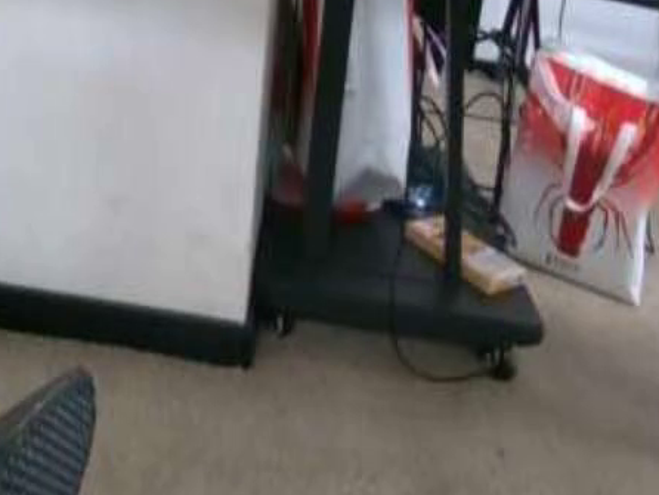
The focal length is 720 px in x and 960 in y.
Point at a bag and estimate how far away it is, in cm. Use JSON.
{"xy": [600, 144], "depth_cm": 125.1}
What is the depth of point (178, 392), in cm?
87.1
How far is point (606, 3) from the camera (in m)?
2.741
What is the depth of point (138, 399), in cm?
84.8
